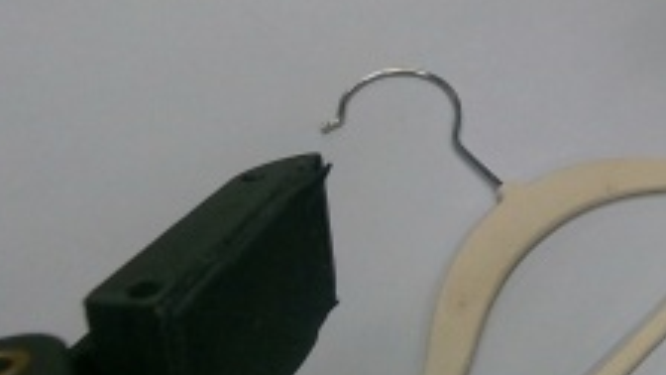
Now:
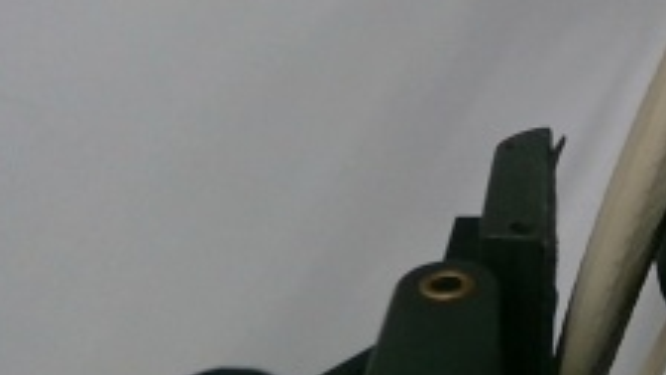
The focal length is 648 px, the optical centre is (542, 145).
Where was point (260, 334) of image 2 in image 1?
[416, 286]
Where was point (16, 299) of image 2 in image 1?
[203, 175]
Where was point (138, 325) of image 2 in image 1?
hidden
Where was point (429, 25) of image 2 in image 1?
[629, 79]
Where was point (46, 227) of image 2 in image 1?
[247, 125]
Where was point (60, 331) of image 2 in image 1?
hidden
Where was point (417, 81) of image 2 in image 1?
[610, 121]
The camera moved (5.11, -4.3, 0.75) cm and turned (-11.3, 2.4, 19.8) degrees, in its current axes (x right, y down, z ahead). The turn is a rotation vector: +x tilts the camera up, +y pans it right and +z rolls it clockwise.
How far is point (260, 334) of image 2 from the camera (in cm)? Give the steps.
In image 1: (416, 286)
Lens distortion: small
Without the rotation = (416, 286) rotated by (11.3, -2.4, -19.8) degrees = (425, 197)
Shift in x = 425 - 260 = 165 px
Pixels from centre = 425 - 542 = -117 px
Depth = (focal length * move right - pixels from centre * move ahead) / shift = (648 * 5.11 - (-117) * 0.75) / 165 = (3311.28 - (-87.75)) / 165 = 3399.03 / 165 = 20.6 cm
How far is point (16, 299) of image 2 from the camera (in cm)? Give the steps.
In image 1: (203, 175)
Lens distortion: small
Without the rotation = (203, 175) rotated by (11.3, -2.4, -19.8) degrees = (180, 169)
Shift in x = 180 - 16 = 164 px
Pixels from centre = 180 - 542 = -362 px
Depth = (focal length * move right - pixels from centre * move ahead) / shift = (648 * 5.11 - (-362) * 0.75) / 164 = (3311.28 - (-271.5)) / 164 = 3582.78 / 164 = 21.8 cm
